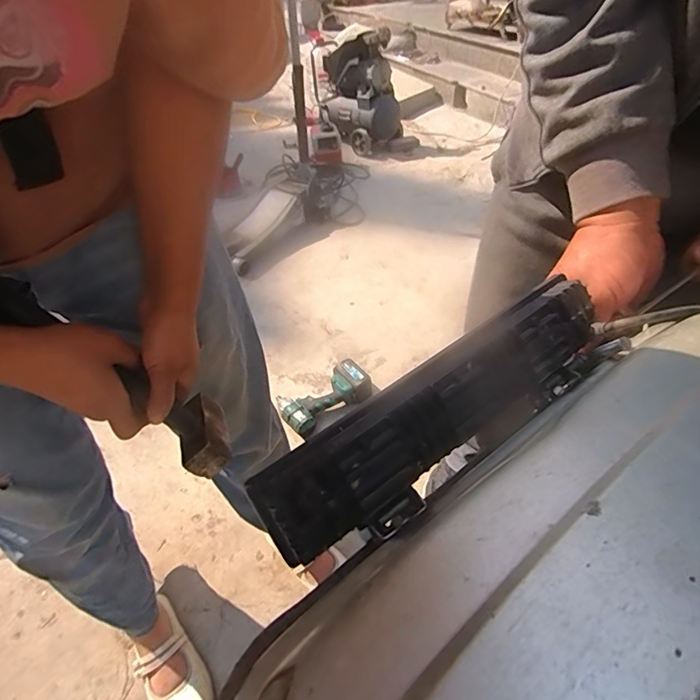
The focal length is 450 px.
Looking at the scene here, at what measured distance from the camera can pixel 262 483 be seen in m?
0.253

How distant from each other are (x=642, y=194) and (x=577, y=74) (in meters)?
0.107

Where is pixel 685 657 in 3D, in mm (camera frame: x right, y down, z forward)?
(108, 99, 144)

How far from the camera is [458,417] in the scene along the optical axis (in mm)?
285

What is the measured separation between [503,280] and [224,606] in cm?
81.1

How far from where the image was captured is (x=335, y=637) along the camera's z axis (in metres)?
0.193

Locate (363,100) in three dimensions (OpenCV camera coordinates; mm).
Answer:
(75, -1352, 2427)

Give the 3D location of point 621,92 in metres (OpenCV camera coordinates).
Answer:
(0.208, -0.197, 0.344)

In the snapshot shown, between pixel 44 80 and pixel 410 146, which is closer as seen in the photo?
pixel 44 80

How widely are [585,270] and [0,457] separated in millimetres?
603

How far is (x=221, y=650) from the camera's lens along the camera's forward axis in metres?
0.836

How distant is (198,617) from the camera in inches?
34.80

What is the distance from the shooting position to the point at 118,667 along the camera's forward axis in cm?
83.2

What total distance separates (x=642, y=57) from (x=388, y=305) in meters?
1.213

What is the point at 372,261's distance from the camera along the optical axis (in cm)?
174.2

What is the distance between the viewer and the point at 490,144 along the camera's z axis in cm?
245.0

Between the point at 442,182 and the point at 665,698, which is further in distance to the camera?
the point at 442,182

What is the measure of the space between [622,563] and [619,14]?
37.5 centimetres

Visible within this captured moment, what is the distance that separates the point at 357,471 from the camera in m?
0.259

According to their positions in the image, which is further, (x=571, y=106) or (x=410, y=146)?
(x=410, y=146)

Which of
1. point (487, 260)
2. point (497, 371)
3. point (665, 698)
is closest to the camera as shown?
point (665, 698)

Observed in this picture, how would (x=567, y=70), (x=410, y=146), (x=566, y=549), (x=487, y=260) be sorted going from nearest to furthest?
(x=566, y=549)
(x=567, y=70)
(x=487, y=260)
(x=410, y=146)

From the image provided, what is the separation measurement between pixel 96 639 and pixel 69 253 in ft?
2.716
